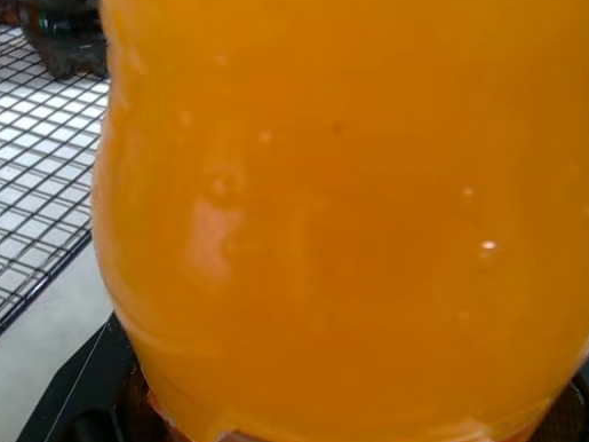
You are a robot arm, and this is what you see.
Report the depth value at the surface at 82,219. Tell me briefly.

19.4cm, roughly.

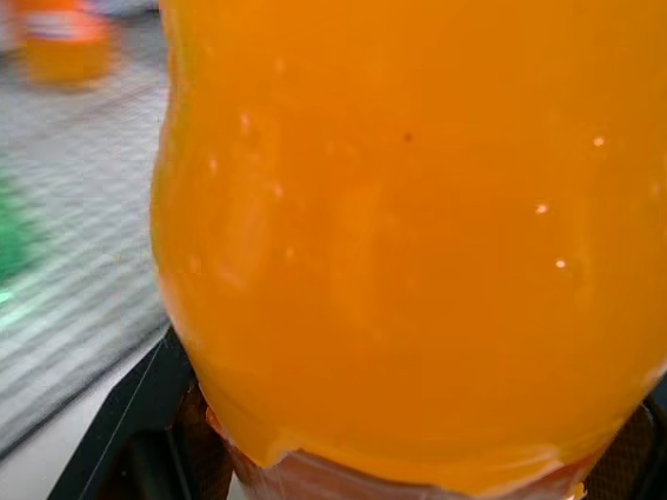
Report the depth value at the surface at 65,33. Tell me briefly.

27.6cm, roughly.

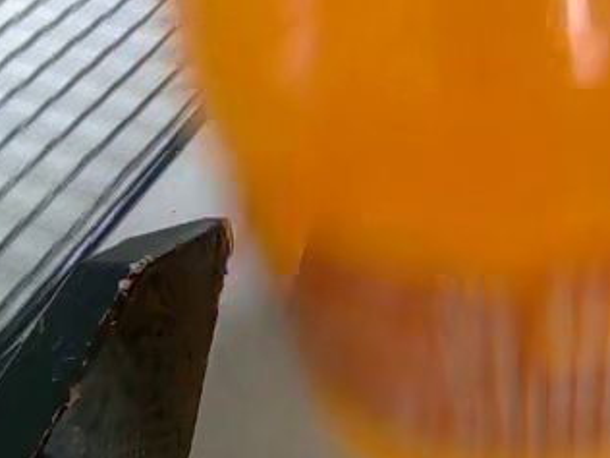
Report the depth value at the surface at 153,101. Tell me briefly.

21.4cm, roughly.

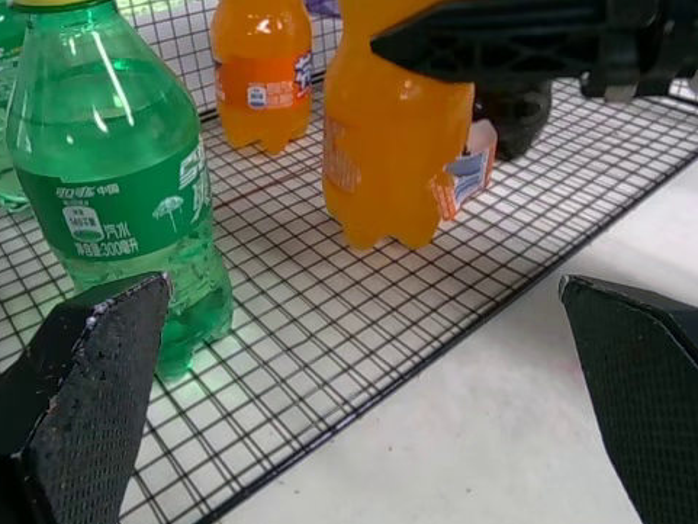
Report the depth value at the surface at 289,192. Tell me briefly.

33.9cm, roughly.

